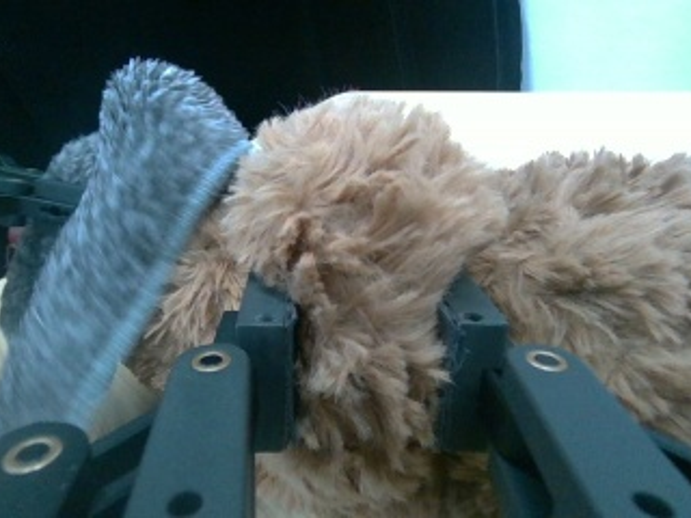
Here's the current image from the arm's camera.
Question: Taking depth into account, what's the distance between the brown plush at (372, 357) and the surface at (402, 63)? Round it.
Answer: 163 centimeters

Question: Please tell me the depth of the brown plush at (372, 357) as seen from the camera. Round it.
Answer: 8 centimeters

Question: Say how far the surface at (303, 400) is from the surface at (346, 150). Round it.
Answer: 5 centimeters

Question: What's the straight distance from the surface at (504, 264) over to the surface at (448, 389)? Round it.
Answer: 3 centimeters

